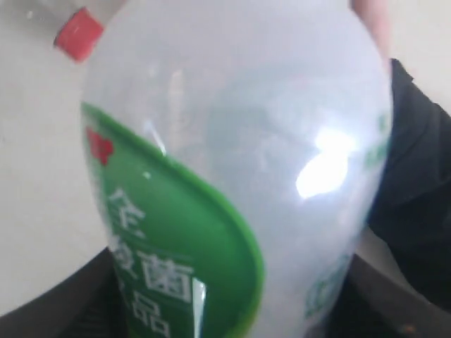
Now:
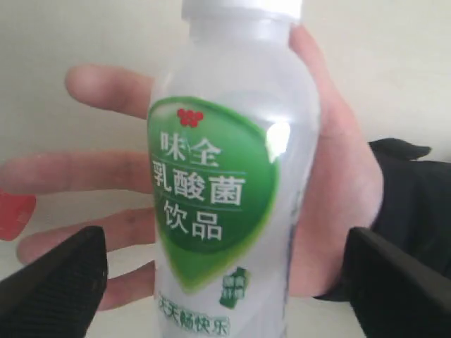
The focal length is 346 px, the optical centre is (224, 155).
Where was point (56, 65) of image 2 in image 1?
out of view
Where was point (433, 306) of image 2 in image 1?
on the gripper
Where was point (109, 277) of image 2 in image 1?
on the gripper
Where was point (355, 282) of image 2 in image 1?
on the gripper
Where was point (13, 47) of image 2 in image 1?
out of view
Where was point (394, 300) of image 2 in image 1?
on the gripper
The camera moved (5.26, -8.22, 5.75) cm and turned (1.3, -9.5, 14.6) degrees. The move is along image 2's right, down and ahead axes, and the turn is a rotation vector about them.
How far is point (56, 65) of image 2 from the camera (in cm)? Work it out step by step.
Match in image 1: out of view, so can't triangulate
Depth by eye ≈ 21.9 cm
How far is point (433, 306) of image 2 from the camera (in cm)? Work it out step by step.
Match in image 1: it moves with the camera, so can't triangulate
Depth by eye ≈ 7.3 cm
